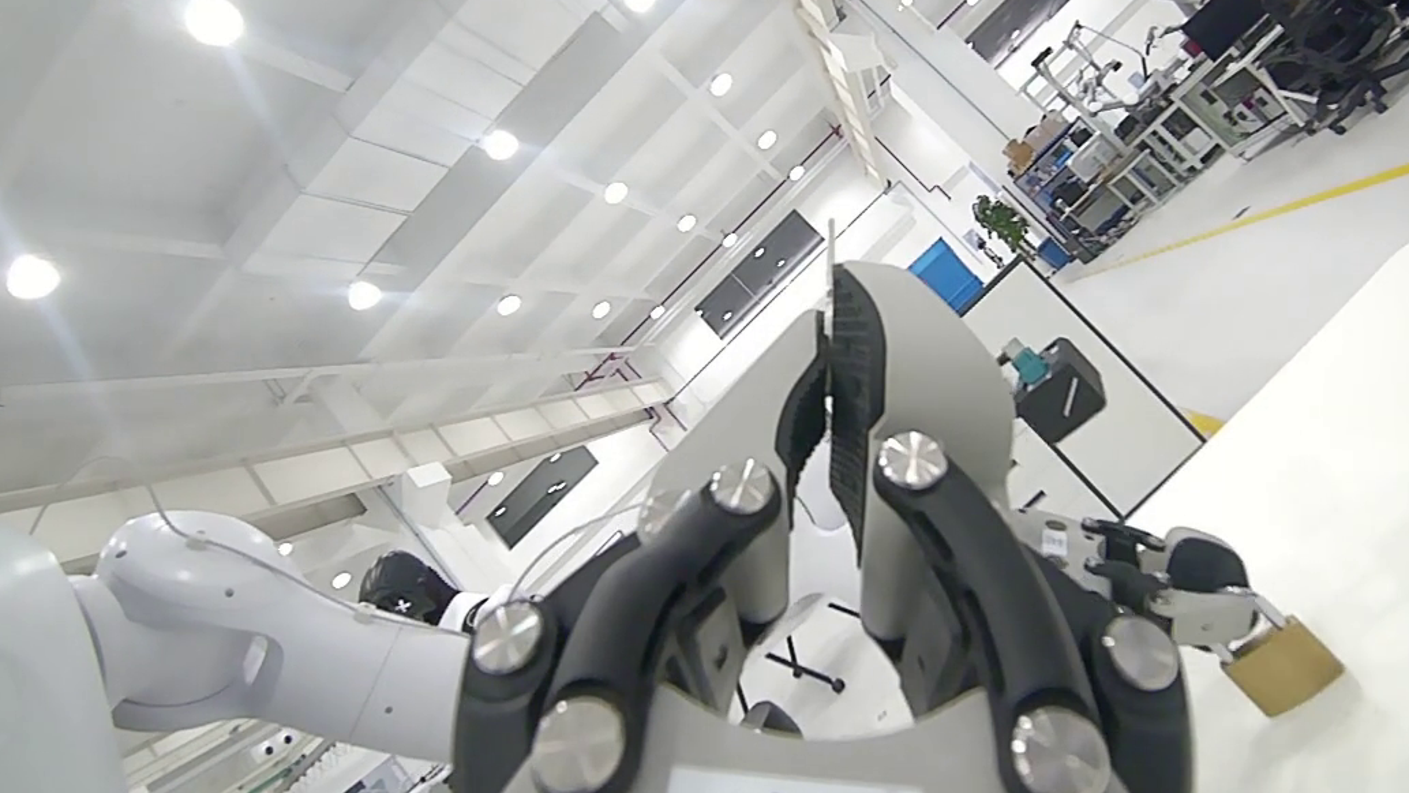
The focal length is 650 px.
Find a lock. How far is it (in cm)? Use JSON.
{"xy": [1286, 659], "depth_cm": 30.0}
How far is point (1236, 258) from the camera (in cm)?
353.8
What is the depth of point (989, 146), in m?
5.171
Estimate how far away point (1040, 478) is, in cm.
223.1
